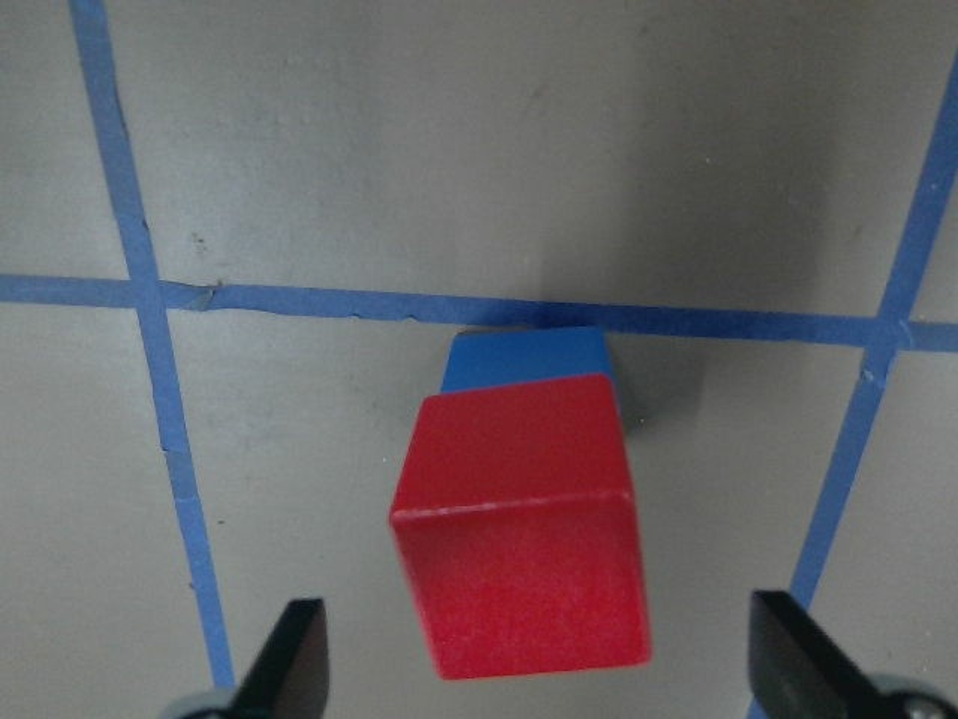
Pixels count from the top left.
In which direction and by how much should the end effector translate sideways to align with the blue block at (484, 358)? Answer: 0.5 inches to the left
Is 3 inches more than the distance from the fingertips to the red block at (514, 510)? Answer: Yes
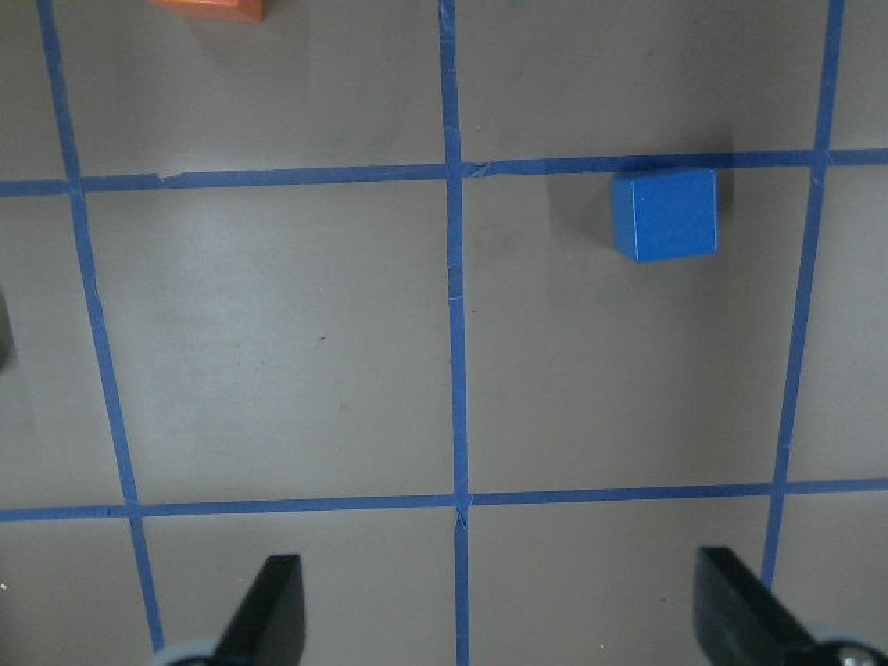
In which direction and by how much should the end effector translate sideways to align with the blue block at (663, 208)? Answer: 4.5 inches to the right
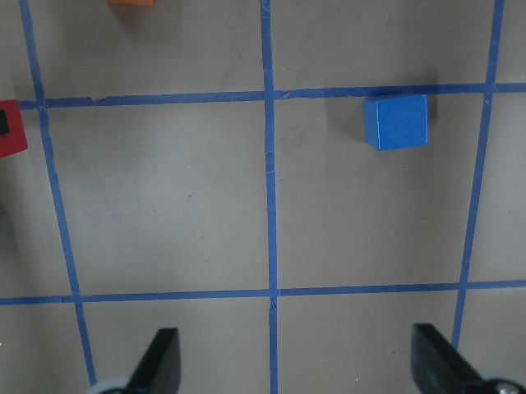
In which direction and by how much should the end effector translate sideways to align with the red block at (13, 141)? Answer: 10.0 inches to the left
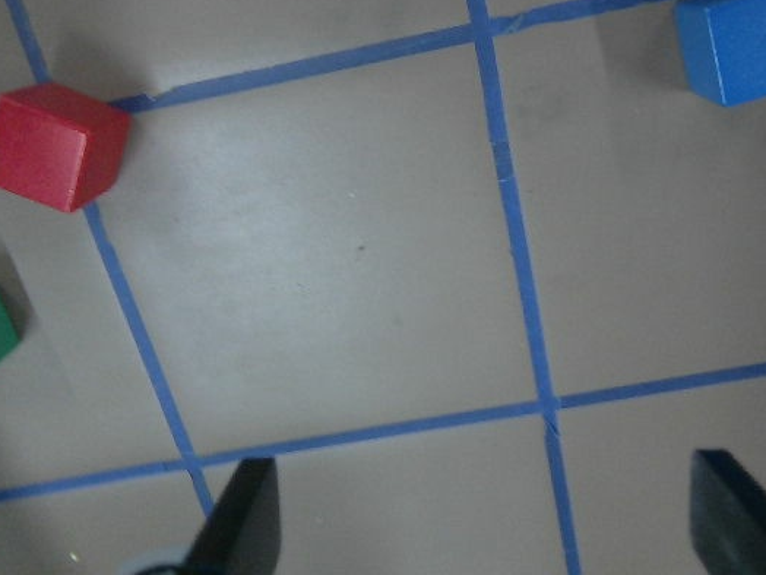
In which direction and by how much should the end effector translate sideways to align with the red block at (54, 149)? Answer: 8.0 inches to the left
